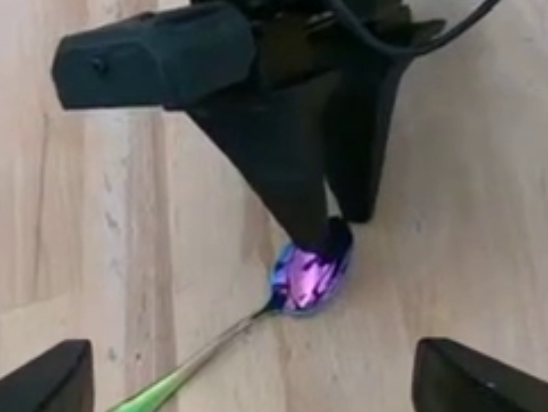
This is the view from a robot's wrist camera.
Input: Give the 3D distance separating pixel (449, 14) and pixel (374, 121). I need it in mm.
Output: 75
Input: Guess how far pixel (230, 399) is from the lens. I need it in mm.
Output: 286
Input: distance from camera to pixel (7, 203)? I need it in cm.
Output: 37.6
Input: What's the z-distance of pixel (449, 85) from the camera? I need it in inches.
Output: 12.5
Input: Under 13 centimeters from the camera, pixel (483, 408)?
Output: Yes
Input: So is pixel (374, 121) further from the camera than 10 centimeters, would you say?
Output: Yes
